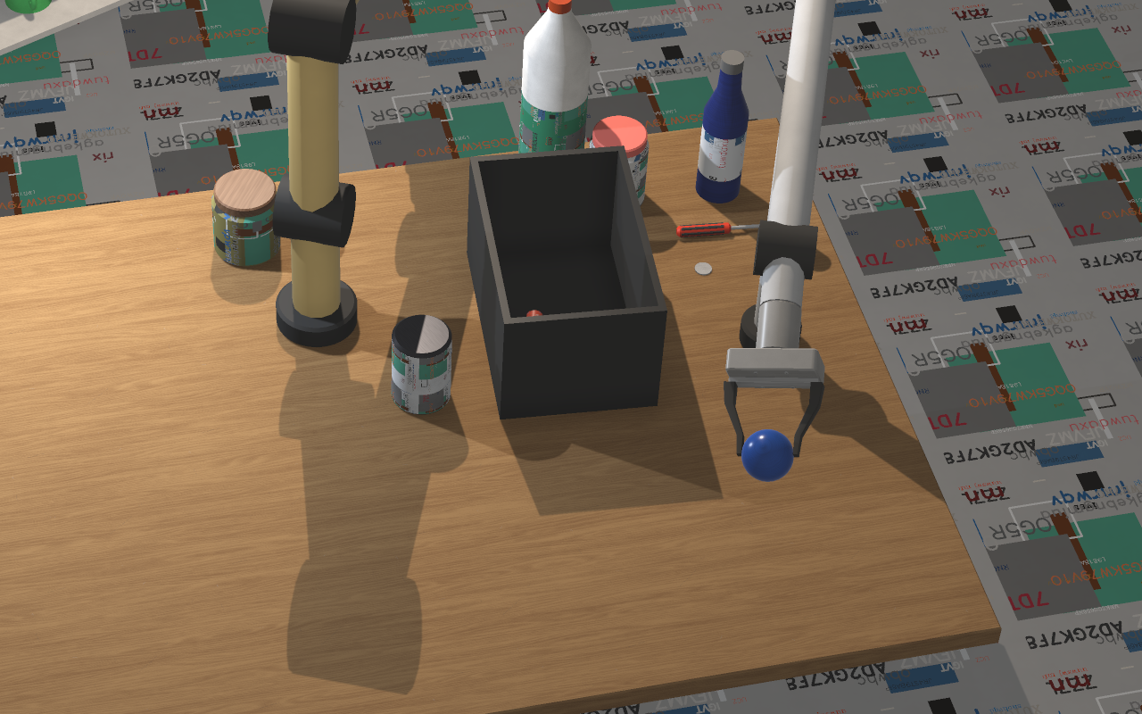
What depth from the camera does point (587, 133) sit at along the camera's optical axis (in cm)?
508.6

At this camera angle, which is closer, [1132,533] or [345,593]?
[345,593]

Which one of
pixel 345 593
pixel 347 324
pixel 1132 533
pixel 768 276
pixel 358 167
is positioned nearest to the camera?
pixel 768 276

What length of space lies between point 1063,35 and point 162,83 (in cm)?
168.4

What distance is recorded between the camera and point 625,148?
371.6 cm

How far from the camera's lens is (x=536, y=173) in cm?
364.0

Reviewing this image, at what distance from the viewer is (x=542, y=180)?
3650mm

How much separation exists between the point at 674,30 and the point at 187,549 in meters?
2.204

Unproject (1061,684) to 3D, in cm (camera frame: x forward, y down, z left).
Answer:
(427.6, 49.3, -73.9)

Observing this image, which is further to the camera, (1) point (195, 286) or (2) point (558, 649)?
(1) point (195, 286)

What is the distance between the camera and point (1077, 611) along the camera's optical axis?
4.375m

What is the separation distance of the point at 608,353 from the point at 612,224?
30.1 centimetres

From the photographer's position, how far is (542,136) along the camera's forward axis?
3737mm

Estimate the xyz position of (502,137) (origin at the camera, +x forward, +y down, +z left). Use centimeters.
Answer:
(506.6, -39.1, 12.2)

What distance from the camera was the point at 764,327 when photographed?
3.101 metres

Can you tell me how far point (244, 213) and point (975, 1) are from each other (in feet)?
7.195

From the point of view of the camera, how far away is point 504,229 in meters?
3.703
